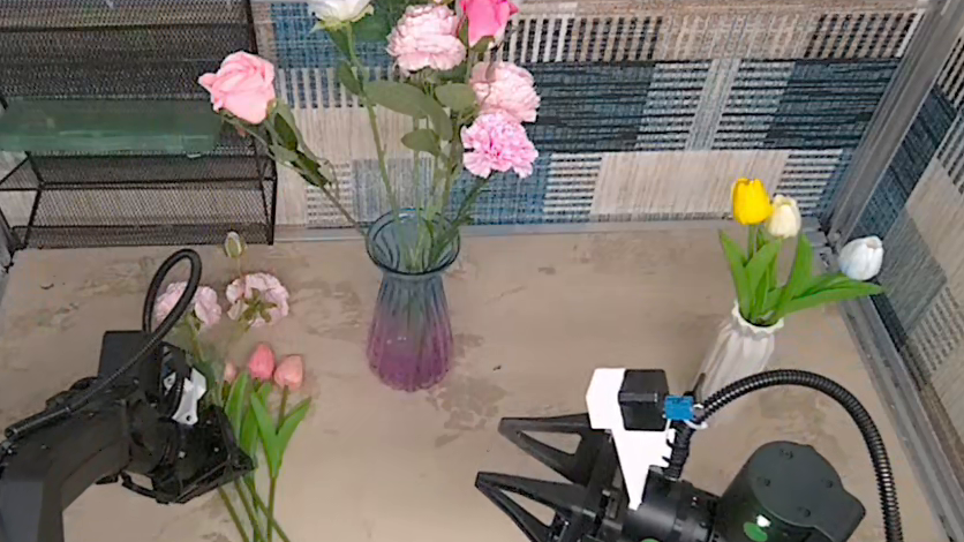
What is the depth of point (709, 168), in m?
1.207
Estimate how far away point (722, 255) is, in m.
0.880
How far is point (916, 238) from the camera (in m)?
1.102
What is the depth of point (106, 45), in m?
1.045
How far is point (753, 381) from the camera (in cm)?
55.4
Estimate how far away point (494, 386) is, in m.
1.069
